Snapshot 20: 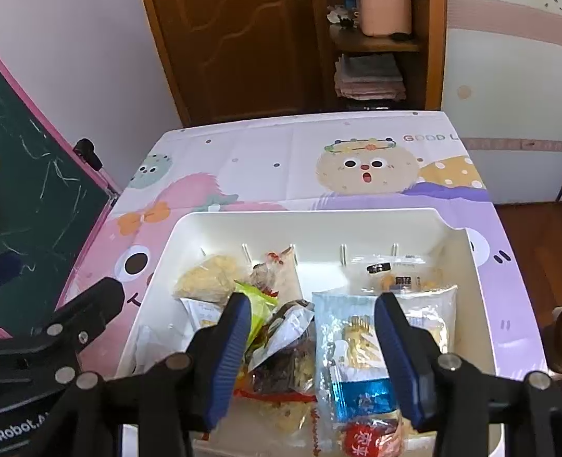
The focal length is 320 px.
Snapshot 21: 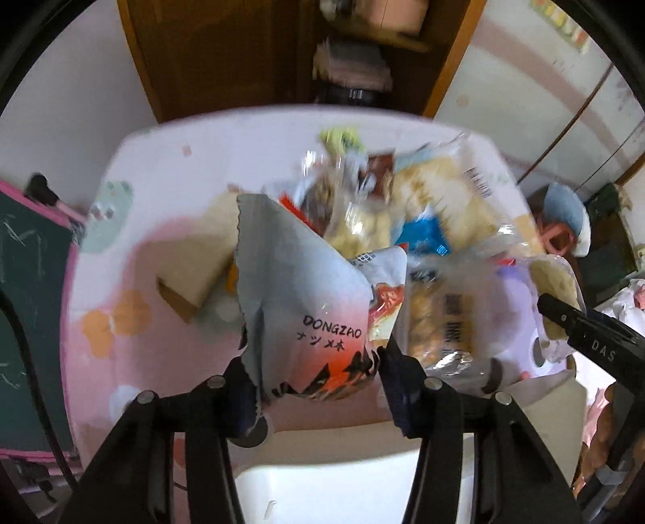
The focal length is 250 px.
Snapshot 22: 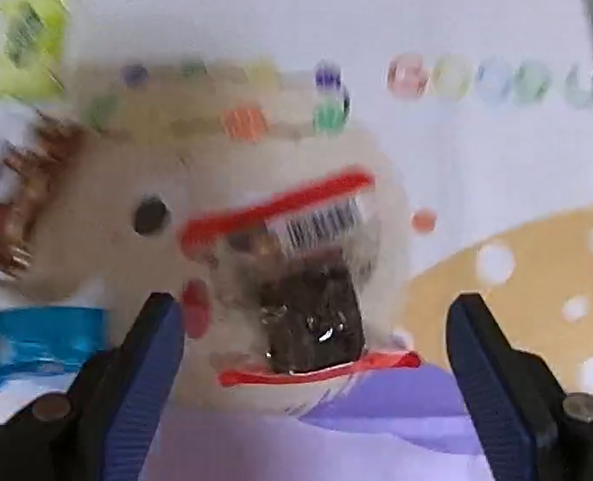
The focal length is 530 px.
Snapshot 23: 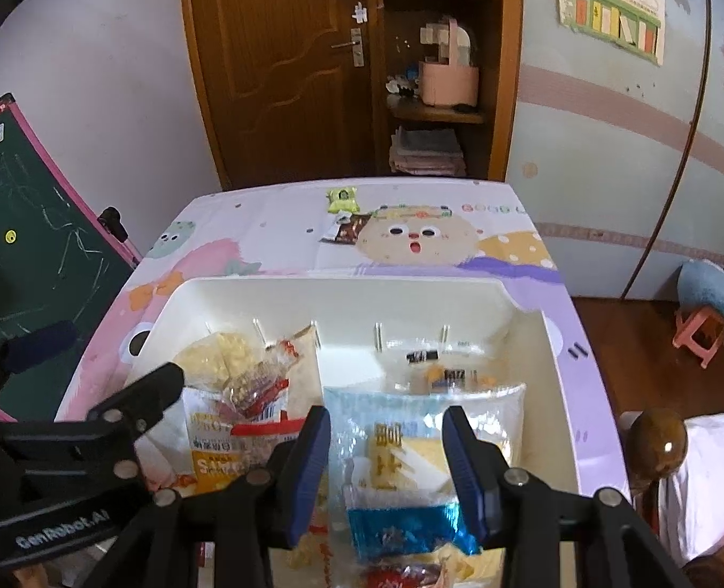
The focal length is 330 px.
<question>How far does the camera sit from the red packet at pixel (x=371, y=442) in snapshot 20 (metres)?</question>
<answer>Estimated at 0.189m.</answer>
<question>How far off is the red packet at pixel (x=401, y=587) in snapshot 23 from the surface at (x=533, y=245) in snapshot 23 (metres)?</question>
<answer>I get 0.431m.</answer>
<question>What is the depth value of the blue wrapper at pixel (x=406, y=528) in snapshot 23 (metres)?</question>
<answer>Depth: 0.140m.</answer>
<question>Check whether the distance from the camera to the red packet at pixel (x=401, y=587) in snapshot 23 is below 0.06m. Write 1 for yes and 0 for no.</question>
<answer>0</answer>
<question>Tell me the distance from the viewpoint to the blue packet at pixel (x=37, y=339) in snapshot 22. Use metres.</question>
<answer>It's about 0.196m away.</answer>
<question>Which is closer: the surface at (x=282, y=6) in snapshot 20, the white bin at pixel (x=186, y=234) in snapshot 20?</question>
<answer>The white bin at pixel (x=186, y=234) in snapshot 20 is the nearer one.</answer>
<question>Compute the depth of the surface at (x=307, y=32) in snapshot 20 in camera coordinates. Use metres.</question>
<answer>Roughly 1.330m from the viewpoint.</answer>
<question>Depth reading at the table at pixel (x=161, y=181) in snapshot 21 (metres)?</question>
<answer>Its depth is about 0.240m.</answer>
